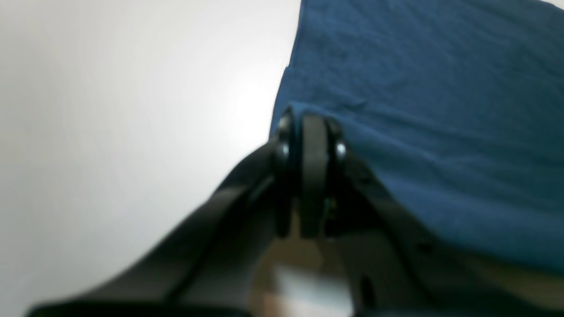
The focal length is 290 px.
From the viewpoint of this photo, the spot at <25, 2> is 21.3 cm away.
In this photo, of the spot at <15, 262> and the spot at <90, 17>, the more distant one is the spot at <90, 17>.
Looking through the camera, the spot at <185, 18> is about 22.2 cm away.
